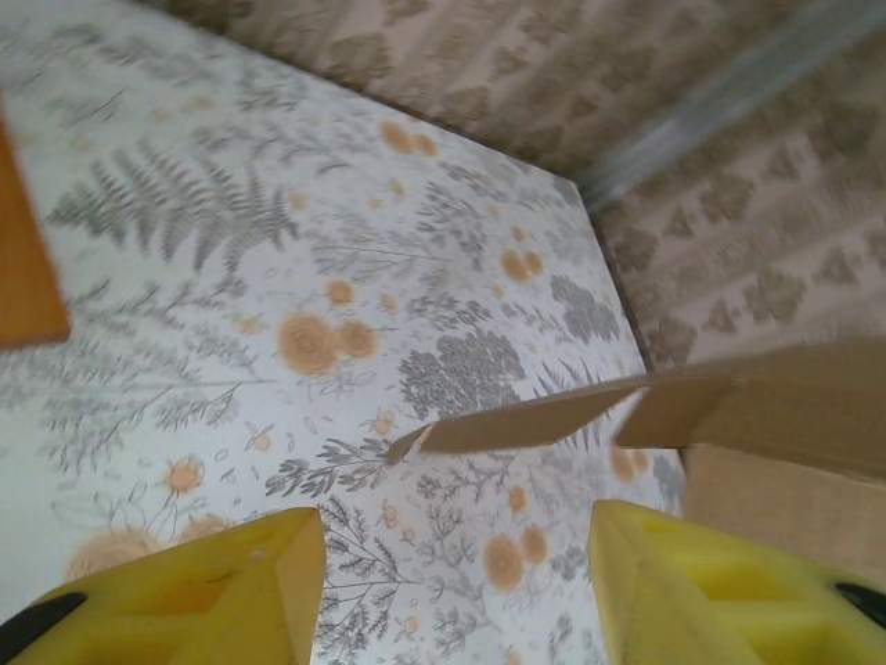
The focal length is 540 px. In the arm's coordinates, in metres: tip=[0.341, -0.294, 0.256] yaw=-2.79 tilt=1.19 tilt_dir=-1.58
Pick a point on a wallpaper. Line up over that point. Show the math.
Wallpaper: at (306, 273)
Going straight down, the gripper lands at: (115, 634)
Error right in the image ≈ 0.055 m
Error up in the image ≈ 0.238 m
Image right, in the arm's axes = (cos(yaw), sin(yaw)) = (cos(-2.79), sin(-2.79)) = (-0.939, -0.344)
Image up, in the arm's axes = (-sin(yaw), cos(yaw)) = (0.344, -0.939)
Move = error right × image right + error up × image up = 0.055 × (-0.939, -0.344) + 0.238 × (0.344, -0.939) = (0.030, -0.242) m
Goal = tip + move = (0.341, -0.294) + (0.030, -0.242) = (0.371, -0.536) m
Length of the move = √(0.030² + (-0.242)²) = 0.244 m
Already lined up (within 0.02 m)? 0.244 ≥ 0.02, so no
